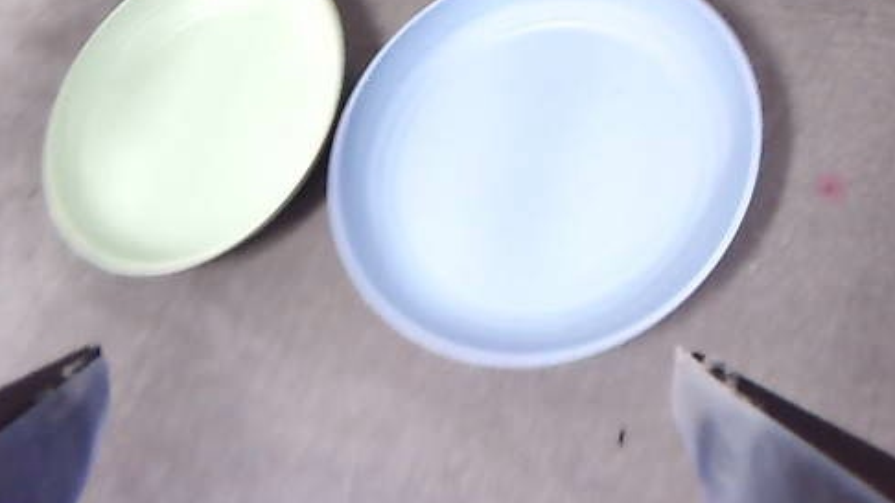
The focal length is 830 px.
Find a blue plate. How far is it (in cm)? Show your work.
Location: (547, 157)
Endpoints: (386, 322), (707, 1)
Size in the image = √((707 - 386)² + (322 - 1)²) = 454 px
Real size ≈ 20.4 cm
Depth = focal length × real size / size in the image = 830 × 20.4 / 454 = 37.3 cm
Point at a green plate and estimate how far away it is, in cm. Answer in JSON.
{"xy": [196, 109], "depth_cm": 49.8}
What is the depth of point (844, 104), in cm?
35.4
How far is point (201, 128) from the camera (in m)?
0.49
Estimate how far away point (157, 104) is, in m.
0.51
